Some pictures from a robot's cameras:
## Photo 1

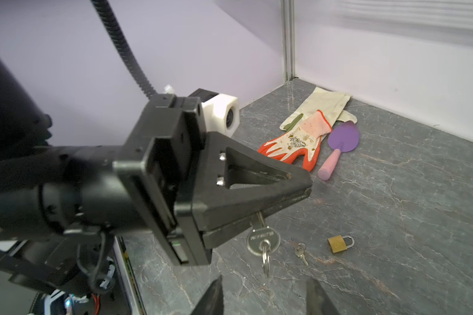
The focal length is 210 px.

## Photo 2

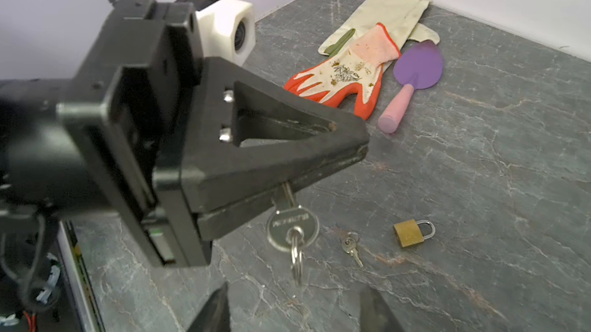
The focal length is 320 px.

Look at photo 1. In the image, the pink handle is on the right.
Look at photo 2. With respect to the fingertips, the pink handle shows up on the right side of the frame.
